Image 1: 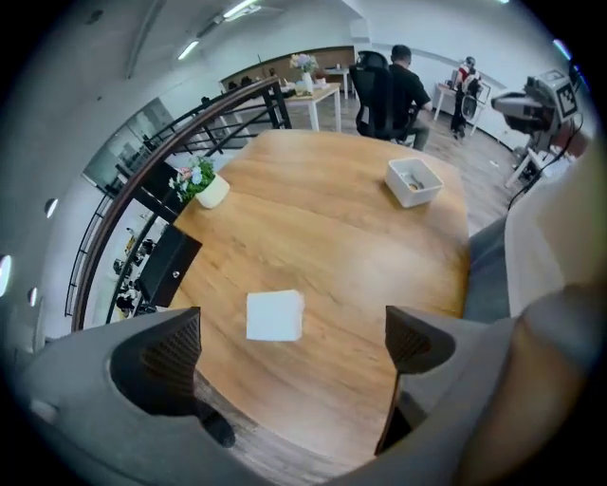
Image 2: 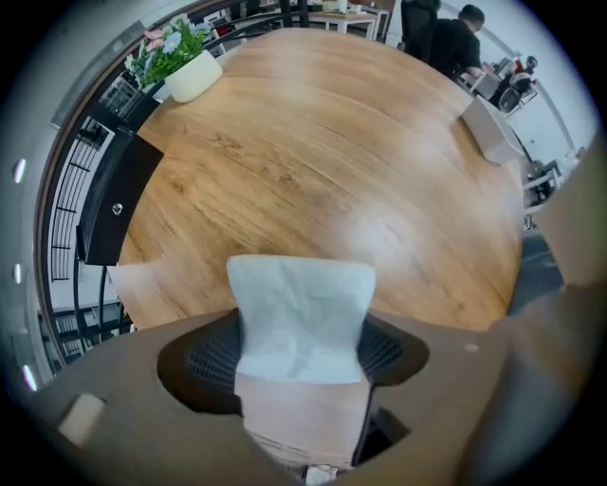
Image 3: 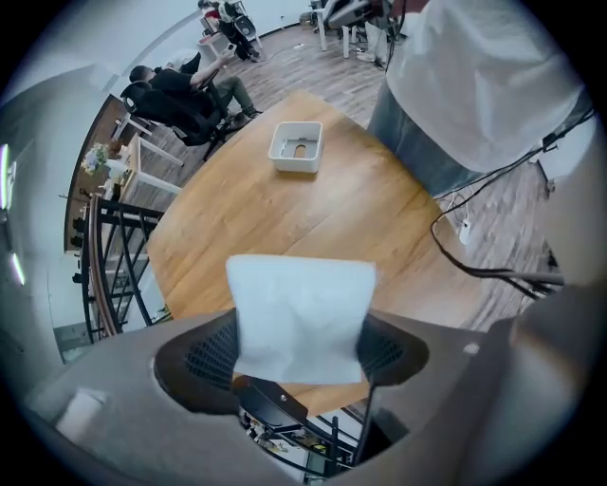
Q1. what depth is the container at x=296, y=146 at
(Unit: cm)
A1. 38.6 centimeters

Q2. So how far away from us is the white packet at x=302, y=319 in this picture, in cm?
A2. 7.0 centimeters

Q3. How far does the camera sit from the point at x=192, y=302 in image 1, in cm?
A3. 33.5 centimeters

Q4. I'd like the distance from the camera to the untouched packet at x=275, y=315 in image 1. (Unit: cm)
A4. 24.4 centimeters

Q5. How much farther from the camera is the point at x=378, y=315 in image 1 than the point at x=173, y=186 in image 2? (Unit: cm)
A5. 9.0 centimeters

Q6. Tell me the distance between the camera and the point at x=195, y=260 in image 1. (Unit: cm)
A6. 39.2 centimeters

